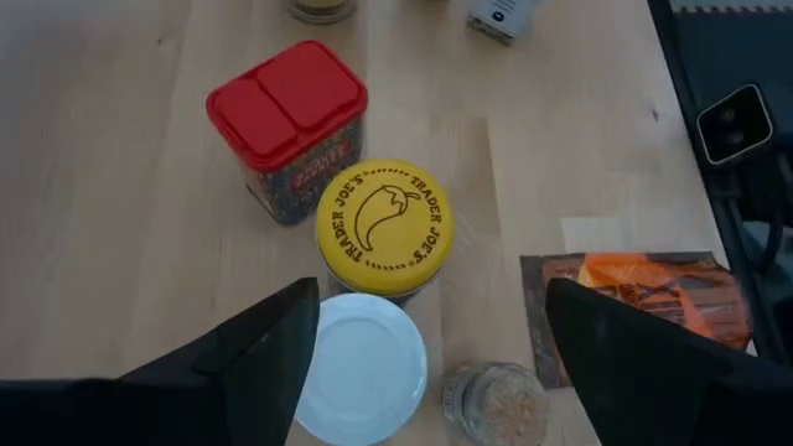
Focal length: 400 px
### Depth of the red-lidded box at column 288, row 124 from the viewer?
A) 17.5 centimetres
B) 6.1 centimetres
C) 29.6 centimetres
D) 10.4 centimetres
A

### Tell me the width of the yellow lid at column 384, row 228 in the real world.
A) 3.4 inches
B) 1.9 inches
B

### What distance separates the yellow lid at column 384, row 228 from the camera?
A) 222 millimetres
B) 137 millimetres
B

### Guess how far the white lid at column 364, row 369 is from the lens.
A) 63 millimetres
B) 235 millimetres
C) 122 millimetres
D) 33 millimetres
C

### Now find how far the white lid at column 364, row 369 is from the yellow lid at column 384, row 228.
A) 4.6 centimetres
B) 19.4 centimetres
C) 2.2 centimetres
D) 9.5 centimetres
A

